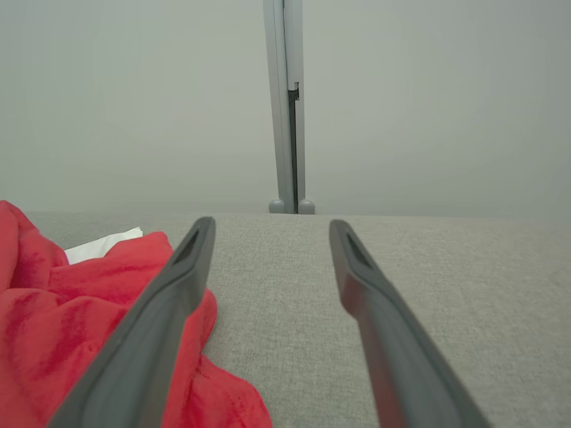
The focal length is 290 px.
Question: Judging by depth only, is the spot at pixel 215,332 nearer to the viewer than the spot at pixel 519,264?
Answer: yes

Question: the depth at the spot at pixel 380,335?
Answer: Close to 6.6 centimetres.

Question: The spot at pixel 410,86 or the spot at pixel 15,366: which one is farther away from the camera?
Answer: The spot at pixel 410,86 is farther.

